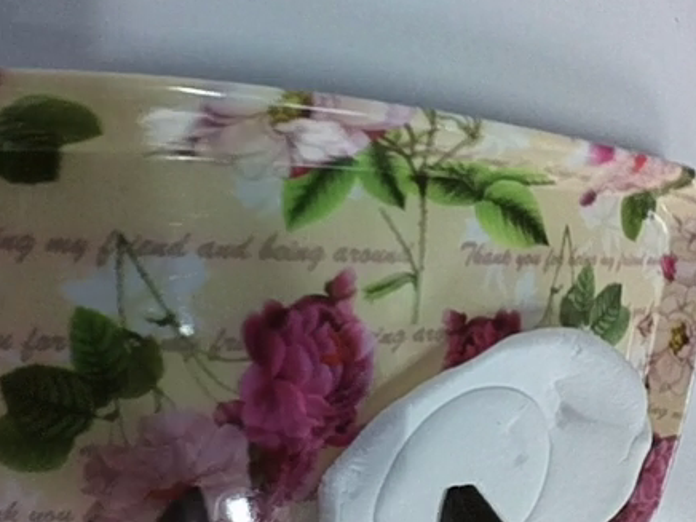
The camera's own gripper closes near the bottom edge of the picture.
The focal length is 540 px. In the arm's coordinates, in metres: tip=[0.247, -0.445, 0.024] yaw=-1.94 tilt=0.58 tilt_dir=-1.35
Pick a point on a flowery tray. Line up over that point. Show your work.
Flowery tray: at (126, 291)
Spot straight below the gripper: (306, 477)
Error right in the picture ≈ -0.031 m
Error up in the picture ≈ 0.043 m
Picture right, in the arm's axes = (cos(yaw), sin(yaw)) = (cos(-1.94), sin(-1.94)) = (-0.361, -0.933)
Picture up, in the arm's axes = (-sin(yaw), cos(yaw)) = (0.933, -0.361)
Move = error right × picture right + error up × picture up = -0.031 × (-0.361, -0.933) + 0.043 × (0.933, -0.361) = (0.051, 0.013) m
Target = tip + move = (0.247, -0.445) + (0.051, 0.013) = (0.298, -0.432) m
Length of the move = √(0.051² + 0.013²) = 0.053 m
Lined up before the move (within 0.02 m)? 0.053 ≥ 0.02, so no
